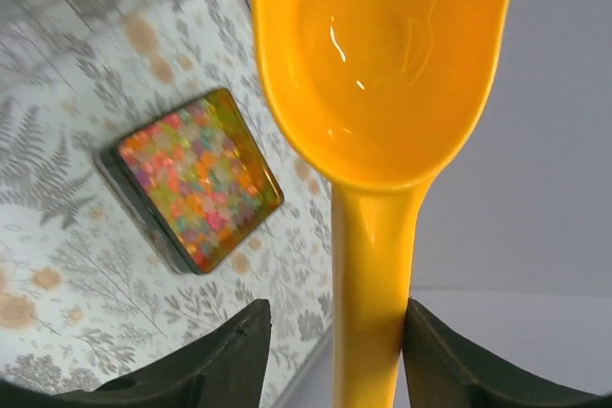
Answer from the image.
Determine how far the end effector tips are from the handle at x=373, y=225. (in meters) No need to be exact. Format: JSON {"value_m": 0.05}
